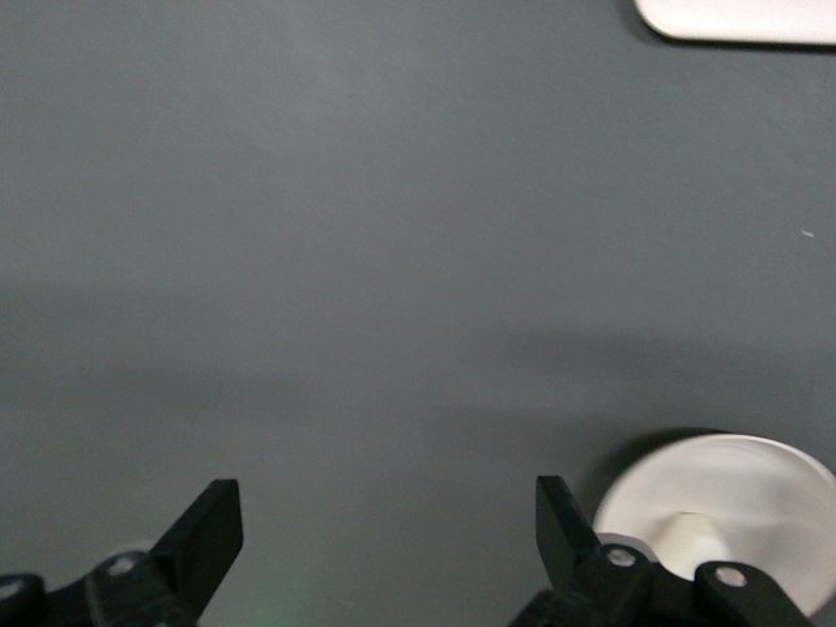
How far are the gripper fingertips from the bun at 690,533? Round it.
about 37 centimeters
how far is the plate at 753,478 in front of gripper along the direction its pointing
Round it.
about 24 centimeters
how much left or right till im lined up with the plate at 753,478
Round it.
right: 28 centimeters
